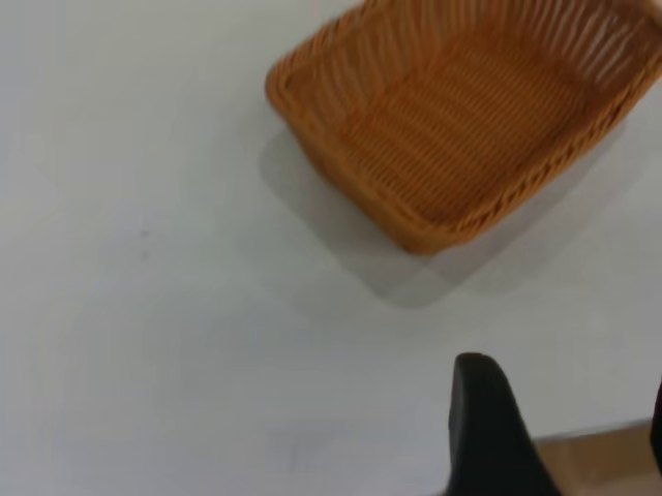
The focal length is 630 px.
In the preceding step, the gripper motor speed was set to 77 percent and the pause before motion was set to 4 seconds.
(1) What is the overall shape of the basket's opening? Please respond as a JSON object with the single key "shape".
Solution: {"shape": "rectangular"}
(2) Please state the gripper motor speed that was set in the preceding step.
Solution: 77 percent
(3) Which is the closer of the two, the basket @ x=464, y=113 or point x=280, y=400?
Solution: point x=280, y=400
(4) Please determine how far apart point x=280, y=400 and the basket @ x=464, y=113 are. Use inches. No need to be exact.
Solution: 11 inches
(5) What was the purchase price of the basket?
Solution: The purchase price of the basket cannot be determined from the photograph.
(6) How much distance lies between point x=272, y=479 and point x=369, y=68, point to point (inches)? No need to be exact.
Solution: 13 inches
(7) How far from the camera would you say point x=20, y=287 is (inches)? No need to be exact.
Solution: 19 inches
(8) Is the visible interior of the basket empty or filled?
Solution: Empty
